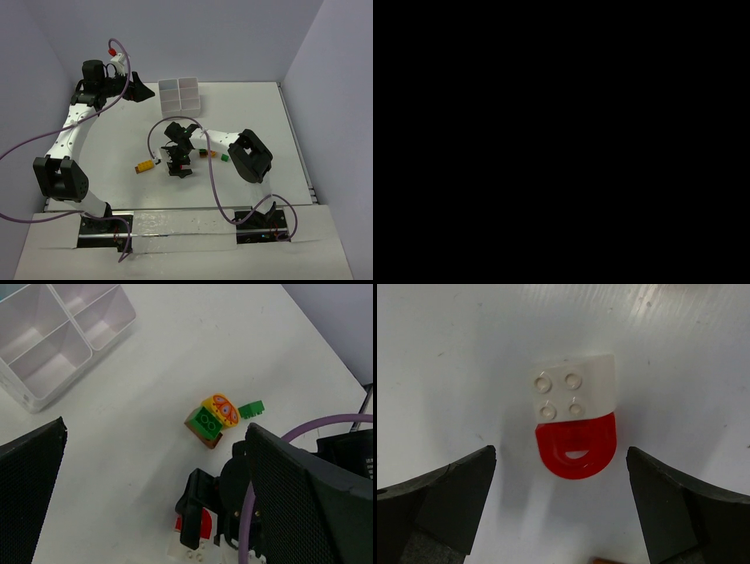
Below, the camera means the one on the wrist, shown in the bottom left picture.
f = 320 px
How big is the gap between the gripper tips and the green-on-brown lego located at column 203, row 424? Round it. 35 cm
